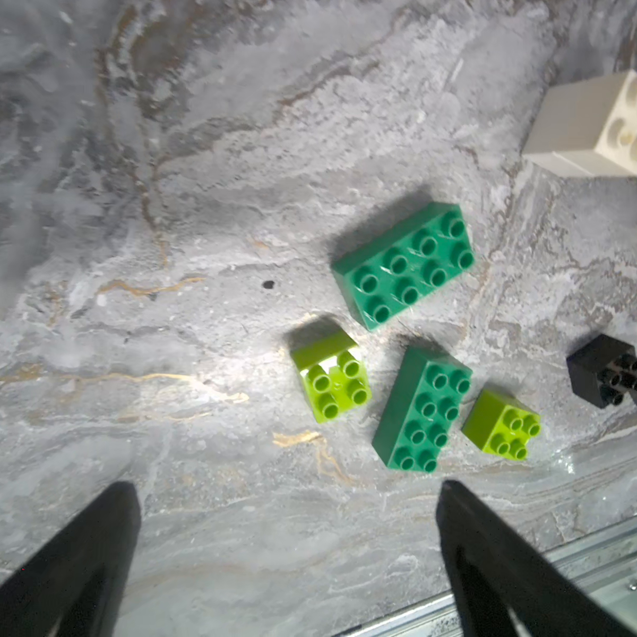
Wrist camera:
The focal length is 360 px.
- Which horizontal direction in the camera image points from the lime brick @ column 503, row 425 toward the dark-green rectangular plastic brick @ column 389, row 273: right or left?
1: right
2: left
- 2
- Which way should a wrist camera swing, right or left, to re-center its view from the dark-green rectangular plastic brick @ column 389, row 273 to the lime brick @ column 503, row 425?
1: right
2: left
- 1
